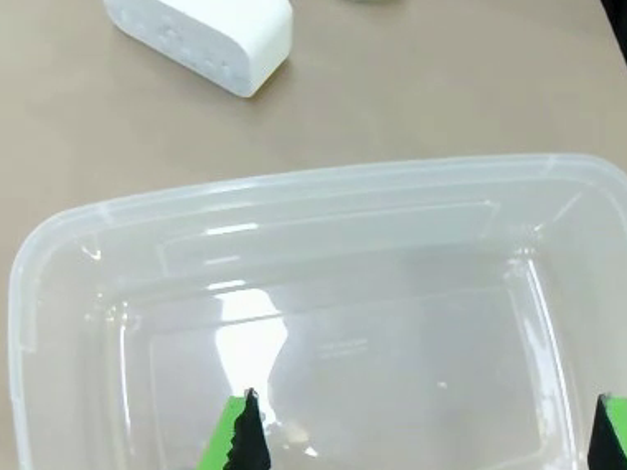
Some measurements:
Q1. I need to know if point [208, 413] is closer than 6.9 inches to the camera.
A1. no

Q2. What depth would a depth sensor at the camera report for point [32, 442]? No need to be exact. Reply in plain English.
A2. Approximately 10 inches.

Q3. How far away does point [5, 236] sit from the point where this was shot? No need to be exact. Reply in plain English.
A3. About 15 inches from the camera.

Q4. At what distance from the camera does point [88, 462] appear? No need to be exact. Reply in plain English.
A4. The camera is 13 inches from point [88, 462].

Q5. In three-dimensional space, how far apart are point [32, 442] and point [208, 413]? No need to be exact. Reply in plain English.
A5. Approximately 5 inches.

Q6. how far away is point [98, 357] from the camera in this shot
No need to be exact. Reply in plain English.
A6. That's 14 inches.

